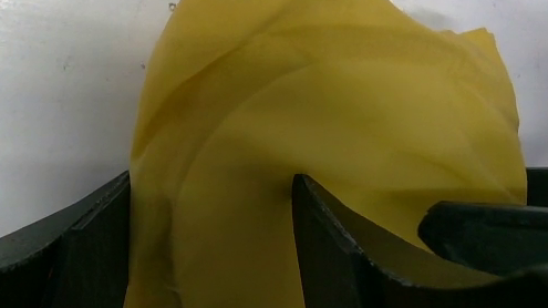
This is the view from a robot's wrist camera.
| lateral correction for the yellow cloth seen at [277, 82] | right |
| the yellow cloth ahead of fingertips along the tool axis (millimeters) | 26 |
